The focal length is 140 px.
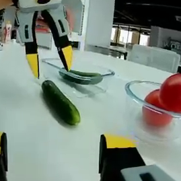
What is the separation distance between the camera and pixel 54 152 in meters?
0.17

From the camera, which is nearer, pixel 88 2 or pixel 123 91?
pixel 123 91

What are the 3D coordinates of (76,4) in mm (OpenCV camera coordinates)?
(-94, -805, 1170)

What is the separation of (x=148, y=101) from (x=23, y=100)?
25.2 centimetres

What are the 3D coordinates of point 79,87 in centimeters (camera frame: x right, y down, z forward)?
(-3.0, -0.8, 40.3)

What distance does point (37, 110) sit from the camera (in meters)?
0.25

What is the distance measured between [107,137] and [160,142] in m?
0.17

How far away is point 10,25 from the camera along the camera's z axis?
1.11 metres

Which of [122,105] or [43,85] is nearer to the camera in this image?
[43,85]

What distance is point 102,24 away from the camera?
10.275ft

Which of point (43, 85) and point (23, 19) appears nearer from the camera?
point (23, 19)

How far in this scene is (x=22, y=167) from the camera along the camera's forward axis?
0.439 feet

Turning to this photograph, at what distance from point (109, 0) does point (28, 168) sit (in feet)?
12.43

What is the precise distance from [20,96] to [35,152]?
0.17 metres

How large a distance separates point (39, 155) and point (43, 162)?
13 millimetres

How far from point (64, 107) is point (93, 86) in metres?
0.21

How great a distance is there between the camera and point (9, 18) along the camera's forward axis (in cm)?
517.7

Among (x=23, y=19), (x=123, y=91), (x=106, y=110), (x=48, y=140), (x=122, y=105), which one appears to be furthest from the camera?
(x=123, y=91)

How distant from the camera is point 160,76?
0.76 metres

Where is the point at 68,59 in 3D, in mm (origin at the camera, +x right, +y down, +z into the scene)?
(-41, -58, 261)

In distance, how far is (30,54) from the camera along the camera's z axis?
22.8cm

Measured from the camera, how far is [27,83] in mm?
361

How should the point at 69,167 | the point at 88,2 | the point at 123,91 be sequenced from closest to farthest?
the point at 69,167, the point at 123,91, the point at 88,2
